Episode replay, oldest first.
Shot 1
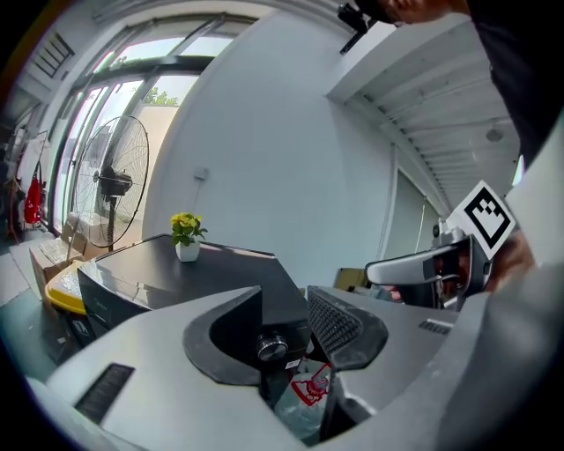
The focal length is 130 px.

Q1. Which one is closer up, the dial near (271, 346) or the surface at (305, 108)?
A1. The dial near (271, 346).

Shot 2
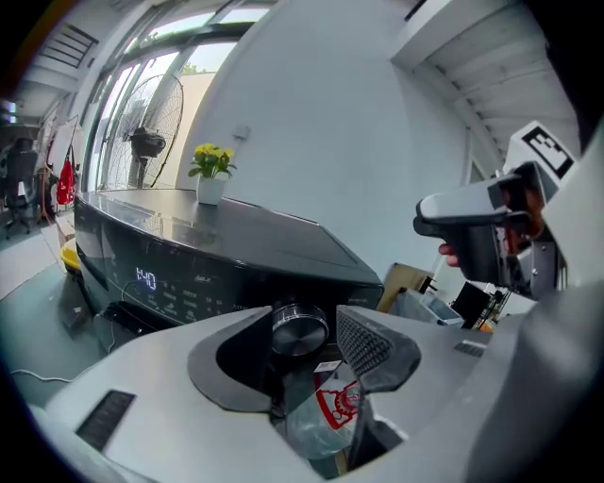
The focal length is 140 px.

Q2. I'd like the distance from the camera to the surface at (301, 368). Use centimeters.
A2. 17.0 cm.

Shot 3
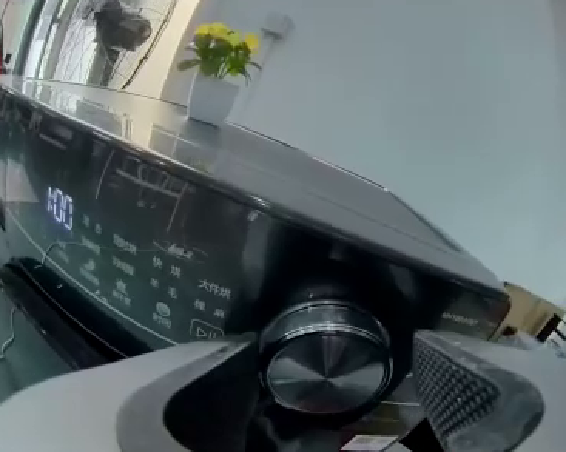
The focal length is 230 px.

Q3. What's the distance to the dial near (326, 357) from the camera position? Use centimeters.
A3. 10.3 cm.

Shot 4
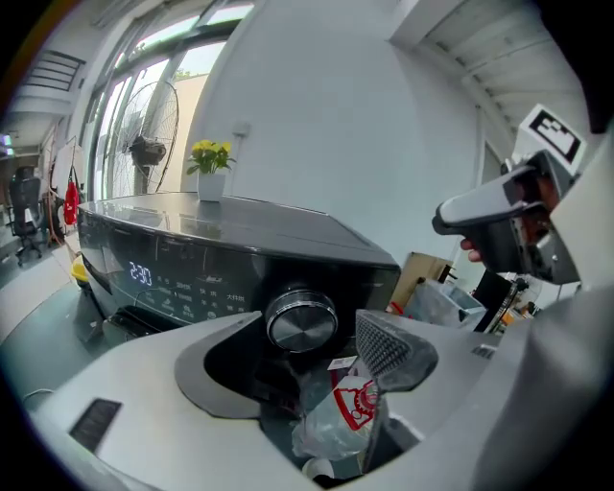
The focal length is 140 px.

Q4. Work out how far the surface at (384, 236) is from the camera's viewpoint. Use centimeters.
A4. 94.1 cm.

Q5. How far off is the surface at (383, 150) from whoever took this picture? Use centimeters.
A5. 75.6 cm.

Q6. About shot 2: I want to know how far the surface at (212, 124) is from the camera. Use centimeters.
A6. 65.2 cm.

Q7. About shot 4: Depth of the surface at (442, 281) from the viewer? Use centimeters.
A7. 104.7 cm.

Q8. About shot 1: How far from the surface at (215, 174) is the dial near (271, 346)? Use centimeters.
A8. 96.9 cm.

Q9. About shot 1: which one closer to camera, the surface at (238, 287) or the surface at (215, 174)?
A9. The surface at (238, 287).

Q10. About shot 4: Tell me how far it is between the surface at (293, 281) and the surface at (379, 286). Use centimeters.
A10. 9.0 cm.

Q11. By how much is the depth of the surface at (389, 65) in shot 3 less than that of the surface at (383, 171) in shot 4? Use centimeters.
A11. 14.0 cm.

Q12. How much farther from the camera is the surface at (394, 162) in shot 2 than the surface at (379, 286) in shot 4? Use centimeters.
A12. 69.2 cm.

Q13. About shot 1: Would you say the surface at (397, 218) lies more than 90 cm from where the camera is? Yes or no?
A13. Yes.

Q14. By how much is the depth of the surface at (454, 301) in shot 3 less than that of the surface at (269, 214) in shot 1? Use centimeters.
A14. 87.6 cm.

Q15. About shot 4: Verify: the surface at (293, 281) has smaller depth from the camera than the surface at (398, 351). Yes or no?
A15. No.

